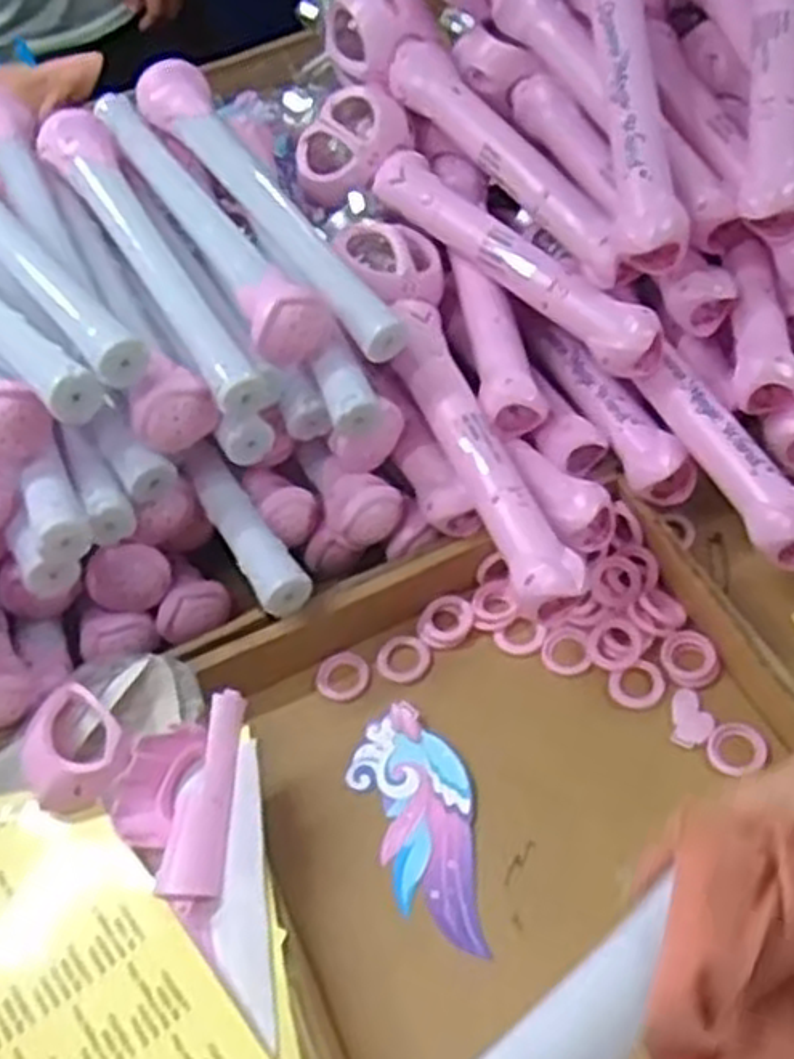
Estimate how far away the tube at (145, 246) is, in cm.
73.8
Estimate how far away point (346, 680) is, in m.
0.76
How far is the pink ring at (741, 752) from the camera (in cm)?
70.3
